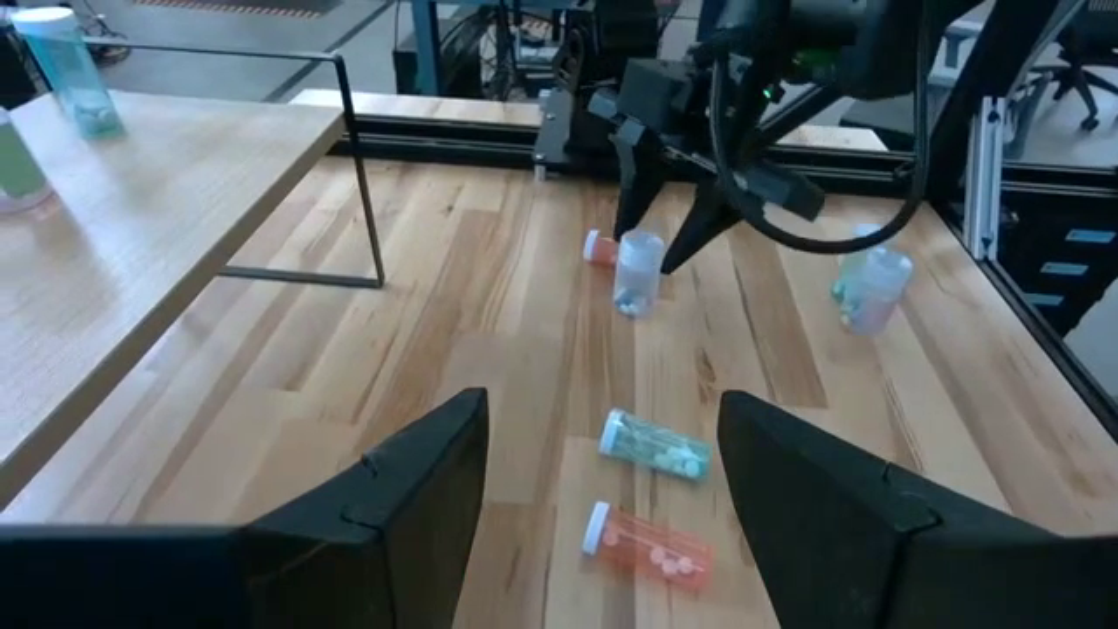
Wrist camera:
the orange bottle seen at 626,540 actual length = 69 millimetres
